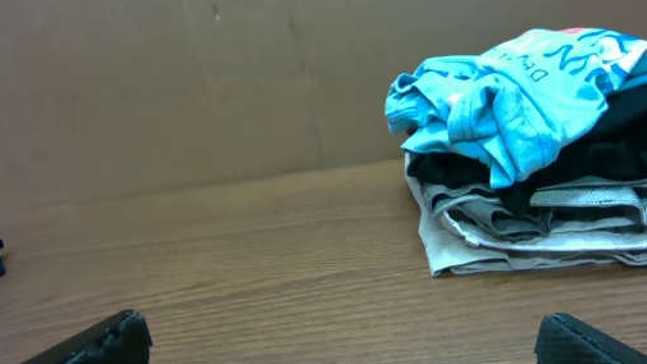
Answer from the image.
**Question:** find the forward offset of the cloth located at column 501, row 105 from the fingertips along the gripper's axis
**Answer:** About 10 in, forward only.

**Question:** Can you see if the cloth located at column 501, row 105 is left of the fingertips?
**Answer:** No.

